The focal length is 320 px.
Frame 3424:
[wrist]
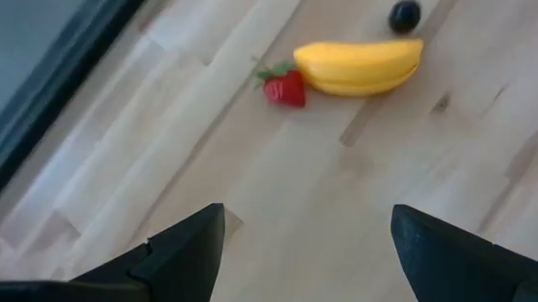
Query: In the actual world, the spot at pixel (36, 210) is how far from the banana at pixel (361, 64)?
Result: 31.4 centimeters
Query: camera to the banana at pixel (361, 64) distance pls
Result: 22.0 centimeters
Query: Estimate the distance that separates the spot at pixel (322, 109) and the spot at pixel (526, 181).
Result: 15.3 centimeters
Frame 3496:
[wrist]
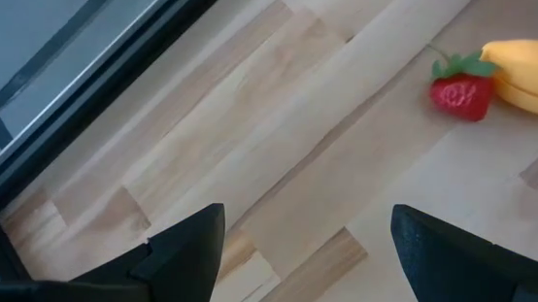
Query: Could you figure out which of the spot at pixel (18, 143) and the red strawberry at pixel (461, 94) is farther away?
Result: the spot at pixel (18, 143)
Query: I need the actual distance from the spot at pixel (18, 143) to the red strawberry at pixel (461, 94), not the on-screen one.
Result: 30.8 centimeters
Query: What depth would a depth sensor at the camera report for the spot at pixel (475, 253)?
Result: 6.7 centimeters
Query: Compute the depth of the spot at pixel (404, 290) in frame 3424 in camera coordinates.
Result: 21.5 centimeters
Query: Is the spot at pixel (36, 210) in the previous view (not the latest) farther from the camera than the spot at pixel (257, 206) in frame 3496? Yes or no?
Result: yes
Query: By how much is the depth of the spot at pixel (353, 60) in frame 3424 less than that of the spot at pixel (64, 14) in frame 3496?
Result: 124.0 centimeters
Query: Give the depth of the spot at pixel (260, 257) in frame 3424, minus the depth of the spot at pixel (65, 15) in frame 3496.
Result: -121.8 centimeters
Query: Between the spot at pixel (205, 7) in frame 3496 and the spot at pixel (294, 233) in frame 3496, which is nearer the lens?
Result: the spot at pixel (294, 233) in frame 3496
